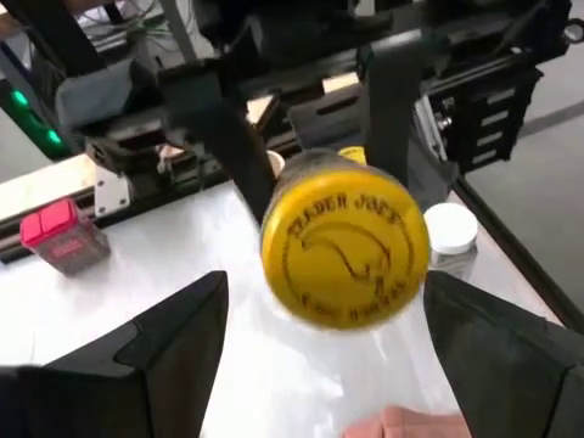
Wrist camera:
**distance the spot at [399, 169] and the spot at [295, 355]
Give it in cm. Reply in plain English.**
In the real scene, the spot at [399, 169] and the spot at [295, 355] are separated by 29.2 centimeters, point to point.

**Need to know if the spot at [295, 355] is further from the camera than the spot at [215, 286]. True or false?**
True.

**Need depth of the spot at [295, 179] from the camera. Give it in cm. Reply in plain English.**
The range from the camera to the spot at [295, 179] is 12.1 centimeters.

